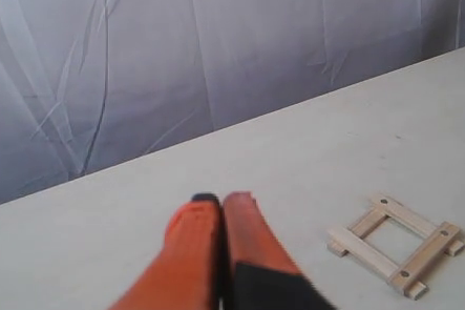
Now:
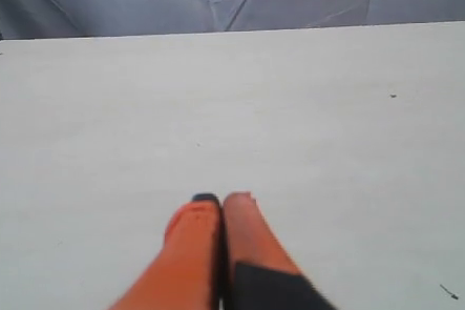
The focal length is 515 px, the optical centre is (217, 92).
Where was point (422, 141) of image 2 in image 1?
hidden
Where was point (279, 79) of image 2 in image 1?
[141, 219]
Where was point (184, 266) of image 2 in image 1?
on the gripper
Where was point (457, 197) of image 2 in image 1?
hidden
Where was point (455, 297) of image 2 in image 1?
out of view
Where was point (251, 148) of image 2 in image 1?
out of view
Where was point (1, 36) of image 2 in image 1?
out of view
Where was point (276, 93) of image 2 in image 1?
[140, 236]
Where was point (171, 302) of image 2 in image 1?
on the gripper
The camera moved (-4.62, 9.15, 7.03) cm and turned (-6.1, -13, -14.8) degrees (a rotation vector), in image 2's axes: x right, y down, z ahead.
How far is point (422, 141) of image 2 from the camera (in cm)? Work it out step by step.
Same point in image 1: hidden, so can't triangulate
Depth by eye: about 48.0 cm
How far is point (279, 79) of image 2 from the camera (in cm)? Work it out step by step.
Same point in image 1: (141, 219)
Lens distortion: small
Without the rotation = (141, 219) rotated by (6.1, 13, 14.8) degrees = (236, 153)
Disparity in y = 153 - 79 = 74 px
Pixels from centre = 153 - 92 = 61 px
Depth = (focal length * move down - pixels from centre * move ahead) / disparity = (515 * 9.15 - 61 * 7.03) / 74 = (4712.25 - 428.83) / 74 = 4283.42 / 74 = 57.9 cm
